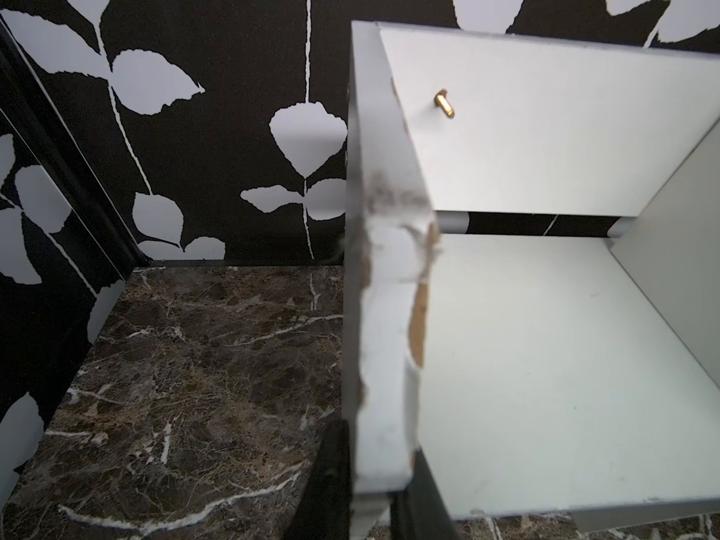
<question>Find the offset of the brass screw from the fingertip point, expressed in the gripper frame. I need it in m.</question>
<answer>0.032m to the right, 0.087m up and 0.094m forward</answer>
